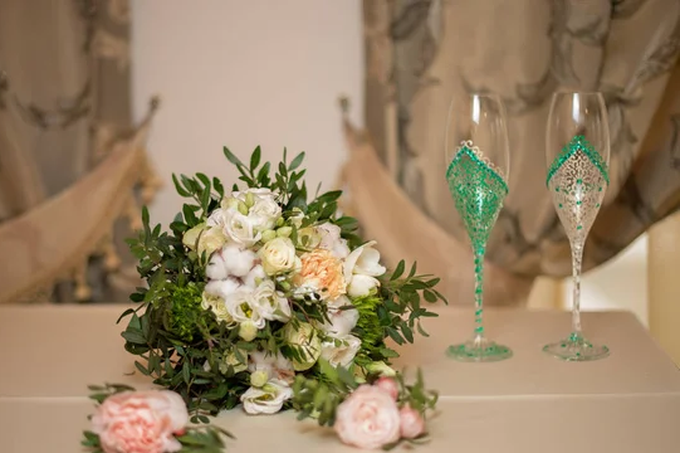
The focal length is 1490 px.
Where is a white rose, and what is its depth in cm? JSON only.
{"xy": [368, 419], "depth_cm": 116.5}
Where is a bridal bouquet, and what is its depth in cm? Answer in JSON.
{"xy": [272, 302], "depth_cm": 123.5}
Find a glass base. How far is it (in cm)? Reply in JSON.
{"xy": [479, 351], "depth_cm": 144.6}
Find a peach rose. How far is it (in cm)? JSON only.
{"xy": [140, 423], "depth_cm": 114.7}
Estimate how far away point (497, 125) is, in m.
1.402
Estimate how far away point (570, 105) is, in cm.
139.5
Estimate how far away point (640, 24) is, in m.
1.939
